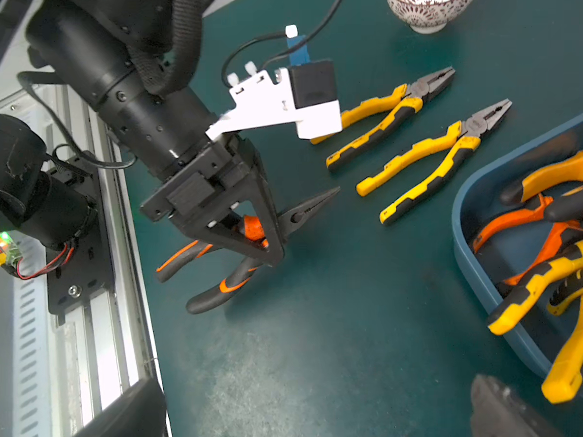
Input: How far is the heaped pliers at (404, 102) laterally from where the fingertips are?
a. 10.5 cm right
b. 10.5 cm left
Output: a
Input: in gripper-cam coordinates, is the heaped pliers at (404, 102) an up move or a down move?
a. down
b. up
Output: b
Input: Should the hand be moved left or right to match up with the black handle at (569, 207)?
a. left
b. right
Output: b
